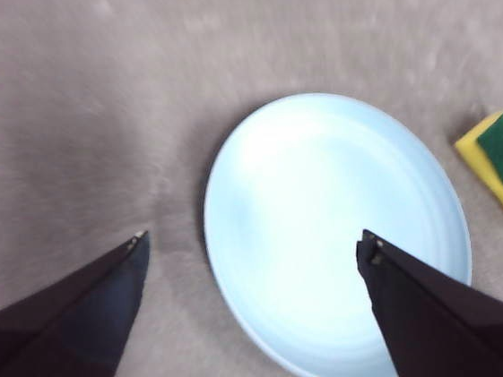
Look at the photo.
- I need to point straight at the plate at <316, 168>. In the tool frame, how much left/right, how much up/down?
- right: 4.8 cm / down: 4.4 cm
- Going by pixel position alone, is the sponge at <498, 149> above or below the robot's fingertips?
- above
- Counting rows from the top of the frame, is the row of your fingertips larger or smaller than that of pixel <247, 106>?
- larger
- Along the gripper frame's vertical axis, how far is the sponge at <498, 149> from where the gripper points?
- down: 4.0 cm
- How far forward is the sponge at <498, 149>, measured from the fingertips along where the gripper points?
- 21.9 cm
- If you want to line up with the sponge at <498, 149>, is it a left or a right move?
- right
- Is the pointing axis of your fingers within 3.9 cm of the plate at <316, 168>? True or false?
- false
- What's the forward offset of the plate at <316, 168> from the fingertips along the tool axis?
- 18.1 cm
